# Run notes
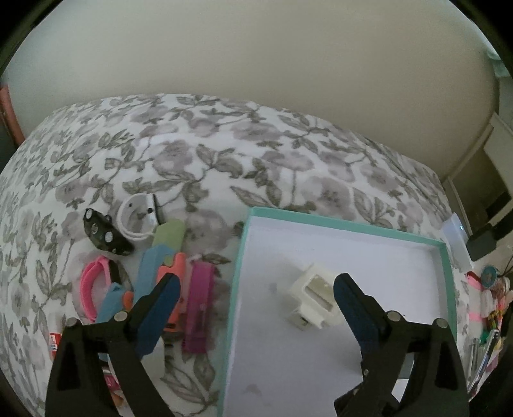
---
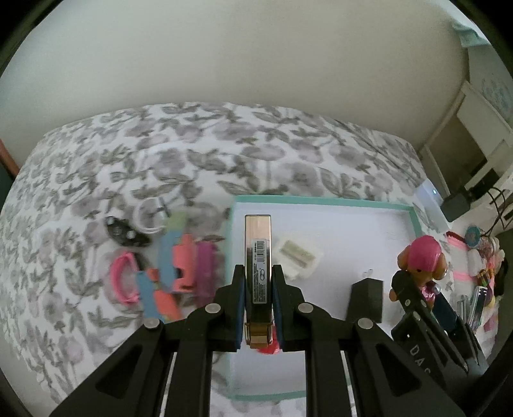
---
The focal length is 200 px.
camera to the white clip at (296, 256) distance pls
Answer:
8.1 inches, roughly.
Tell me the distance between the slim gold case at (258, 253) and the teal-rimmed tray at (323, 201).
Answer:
I'd say 6.5 inches.
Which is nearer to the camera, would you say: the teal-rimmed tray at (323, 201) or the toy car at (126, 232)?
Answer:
The toy car, by the look of it.
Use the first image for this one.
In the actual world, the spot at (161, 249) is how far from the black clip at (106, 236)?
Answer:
approx 2.4 inches
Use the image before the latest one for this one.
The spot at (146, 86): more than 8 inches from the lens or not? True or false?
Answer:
true
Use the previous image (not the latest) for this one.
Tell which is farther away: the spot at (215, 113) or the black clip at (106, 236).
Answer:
The spot at (215, 113).
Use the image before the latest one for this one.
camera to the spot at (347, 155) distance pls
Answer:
Approximately 11.2 inches.
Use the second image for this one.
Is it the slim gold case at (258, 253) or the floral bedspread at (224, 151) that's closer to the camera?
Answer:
The slim gold case.
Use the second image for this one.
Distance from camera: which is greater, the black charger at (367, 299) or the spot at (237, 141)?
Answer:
Probably the spot at (237, 141).
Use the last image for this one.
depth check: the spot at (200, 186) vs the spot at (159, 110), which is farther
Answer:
My answer is the spot at (159, 110).
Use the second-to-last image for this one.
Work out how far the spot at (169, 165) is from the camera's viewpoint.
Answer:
Looks like 8.8 inches.
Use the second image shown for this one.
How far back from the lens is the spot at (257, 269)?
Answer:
Depth: 4.2 inches.
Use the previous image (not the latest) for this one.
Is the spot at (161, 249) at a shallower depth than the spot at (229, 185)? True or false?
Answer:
true
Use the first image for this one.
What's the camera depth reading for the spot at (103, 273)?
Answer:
Somewhere near 5.9 inches.
